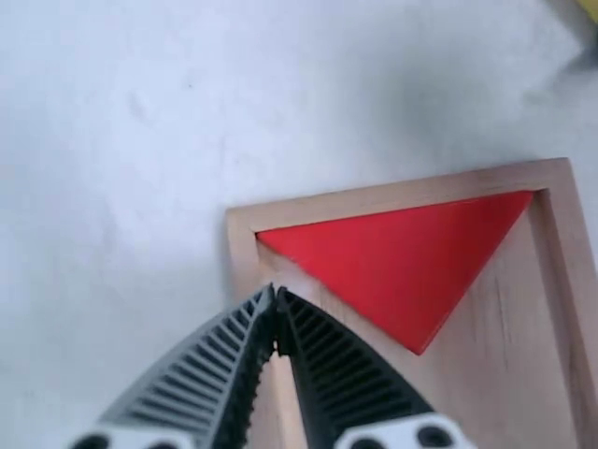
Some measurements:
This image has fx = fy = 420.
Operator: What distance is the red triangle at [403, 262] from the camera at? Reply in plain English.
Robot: The red triangle at [403, 262] has a depth from the camera of 14.6 centimetres.
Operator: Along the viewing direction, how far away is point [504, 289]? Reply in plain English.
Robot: Point [504, 289] has a depth from the camera of 14.9 centimetres.
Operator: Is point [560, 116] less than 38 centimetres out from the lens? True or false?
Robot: true
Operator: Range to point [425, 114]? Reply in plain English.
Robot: From the viewpoint of this photo, point [425, 114] is 15.9 centimetres away.
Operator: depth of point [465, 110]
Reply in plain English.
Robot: Point [465, 110] sits 15.9 centimetres from the camera.
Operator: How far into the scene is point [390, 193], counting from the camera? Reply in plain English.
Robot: Point [390, 193] appears at a camera distance of 14.9 centimetres.
